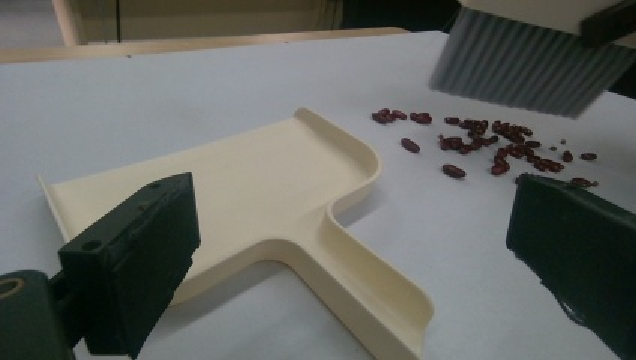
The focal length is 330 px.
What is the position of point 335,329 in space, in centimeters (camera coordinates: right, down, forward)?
(0.7, 6.3, 13.7)

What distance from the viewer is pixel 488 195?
9.18 inches

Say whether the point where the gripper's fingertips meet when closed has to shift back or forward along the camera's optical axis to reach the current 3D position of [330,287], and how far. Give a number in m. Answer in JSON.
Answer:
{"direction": "forward", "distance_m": 0.026}

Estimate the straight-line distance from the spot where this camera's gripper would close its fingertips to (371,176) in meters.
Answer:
0.102

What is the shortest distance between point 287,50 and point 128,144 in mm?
268

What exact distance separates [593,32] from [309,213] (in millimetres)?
236

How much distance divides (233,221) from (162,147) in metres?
0.084

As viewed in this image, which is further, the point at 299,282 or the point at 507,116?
the point at 507,116

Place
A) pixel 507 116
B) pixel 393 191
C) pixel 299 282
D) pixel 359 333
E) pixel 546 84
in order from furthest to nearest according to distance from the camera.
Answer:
1. pixel 507 116
2. pixel 546 84
3. pixel 393 191
4. pixel 299 282
5. pixel 359 333

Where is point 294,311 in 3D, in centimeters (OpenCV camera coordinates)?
(-1.0, 5.7, 14.1)

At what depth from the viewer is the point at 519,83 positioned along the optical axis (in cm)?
26.5

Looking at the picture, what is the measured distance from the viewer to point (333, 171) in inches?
8.70

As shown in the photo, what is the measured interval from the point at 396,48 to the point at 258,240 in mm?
464

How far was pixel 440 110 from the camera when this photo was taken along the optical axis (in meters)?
0.343

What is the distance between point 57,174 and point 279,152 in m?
0.130

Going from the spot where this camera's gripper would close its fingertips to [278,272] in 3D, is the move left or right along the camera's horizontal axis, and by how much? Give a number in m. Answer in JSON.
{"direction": "left", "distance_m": 0.029}

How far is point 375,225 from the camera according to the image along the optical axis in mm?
191

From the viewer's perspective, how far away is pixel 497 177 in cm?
25.5

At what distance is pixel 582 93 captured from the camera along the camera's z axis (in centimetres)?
27.0

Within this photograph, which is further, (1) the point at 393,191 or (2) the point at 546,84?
(2) the point at 546,84

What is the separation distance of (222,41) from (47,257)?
390 mm

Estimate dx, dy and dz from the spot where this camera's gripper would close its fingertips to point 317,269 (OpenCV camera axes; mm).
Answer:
(-10, 37, 29)

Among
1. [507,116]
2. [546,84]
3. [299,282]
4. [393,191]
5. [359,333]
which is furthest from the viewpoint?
[507,116]

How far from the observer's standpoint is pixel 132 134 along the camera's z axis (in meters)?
0.223

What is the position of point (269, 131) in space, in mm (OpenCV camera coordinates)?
(-37, -37, 248)

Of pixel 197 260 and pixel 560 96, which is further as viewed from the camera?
pixel 560 96

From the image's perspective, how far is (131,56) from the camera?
32.6cm
